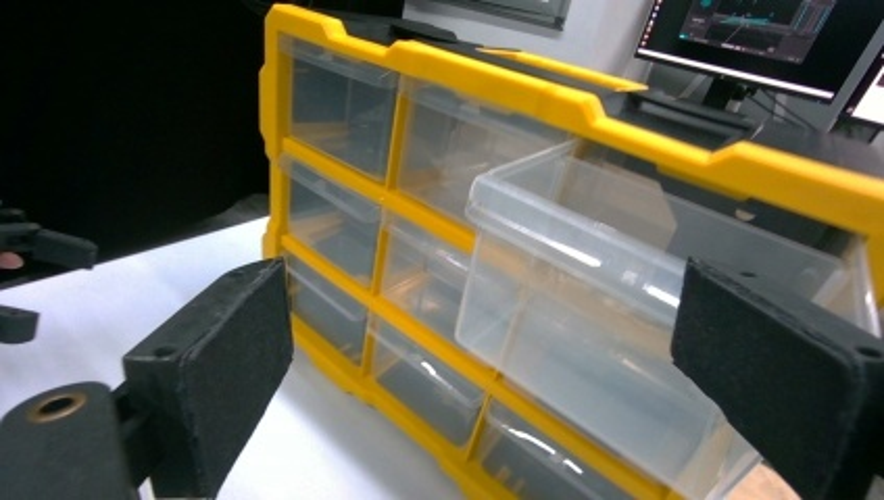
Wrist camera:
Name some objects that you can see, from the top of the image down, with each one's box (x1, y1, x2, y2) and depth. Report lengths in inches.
1. black computer monitor: [636, 0, 884, 106]; 54.1 in
2. yellow drawer organizer: [261, 6, 884, 498]; 12.8 in
3. clear plastic drawer: [281, 38, 398, 179]; 13.1 in
4. black computer monitor: [842, 48, 884, 129]; 52.2 in
5. clear plastic drawer: [281, 158, 382, 285]; 14.7 in
6. clear plastic drawer: [382, 219, 469, 340]; 13.1 in
7. clear plastic drawer: [286, 256, 367, 365]; 17.4 in
8. clear plastic drawer: [373, 321, 484, 446]; 14.2 in

